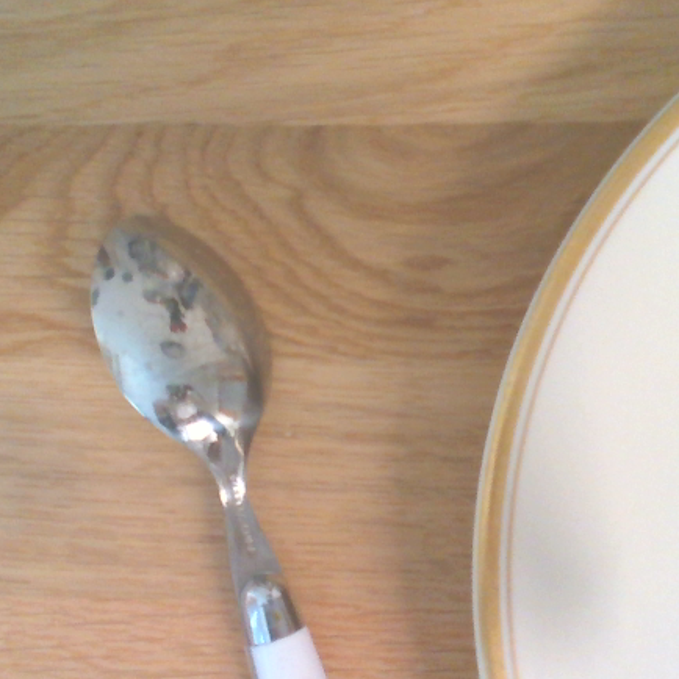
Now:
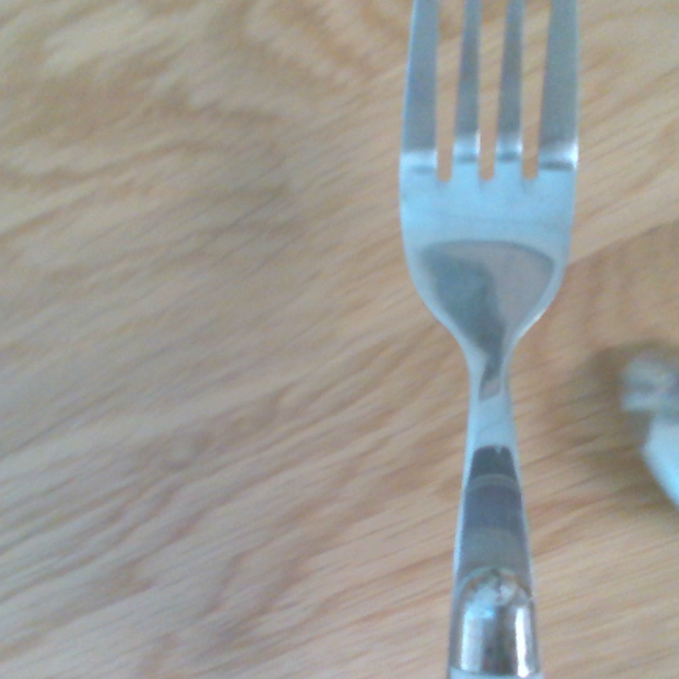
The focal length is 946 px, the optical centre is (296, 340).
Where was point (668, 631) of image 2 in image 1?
[83, 453]
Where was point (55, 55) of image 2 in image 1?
out of view
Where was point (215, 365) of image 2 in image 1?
out of view
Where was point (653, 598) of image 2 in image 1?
[81, 423]
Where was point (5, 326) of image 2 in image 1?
out of view
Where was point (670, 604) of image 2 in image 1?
[92, 432]
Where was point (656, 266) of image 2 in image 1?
[184, 157]
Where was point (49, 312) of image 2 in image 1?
out of view
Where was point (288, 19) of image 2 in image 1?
out of view
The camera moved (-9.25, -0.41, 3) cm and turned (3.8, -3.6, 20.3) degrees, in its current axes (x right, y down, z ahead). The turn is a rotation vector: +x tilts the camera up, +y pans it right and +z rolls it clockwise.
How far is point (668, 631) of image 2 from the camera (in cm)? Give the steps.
Same point in image 1: (83, 453)
Lens distortion: small
Without the rotation = (83, 453) rotated by (-3.8, 3.6, -20.3) degrees = (204, 571)
Parallax in x = 204 − 668 = -464 px
Pixels from centre = 204 − 296 = -92 px
Depth = (focal length × move right − pixels from centre × move ahead) / parallax = (946 × (-9.25) − (-92) × 3) / (-464) = (-8750.5 − (-276)) / (-464) = -8474.5 / (-464) = 18.3 cm
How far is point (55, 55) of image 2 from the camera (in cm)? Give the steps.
Same point in image 1: out of view, so can't triangulate
Depth by eye ≈ 20.4 cm
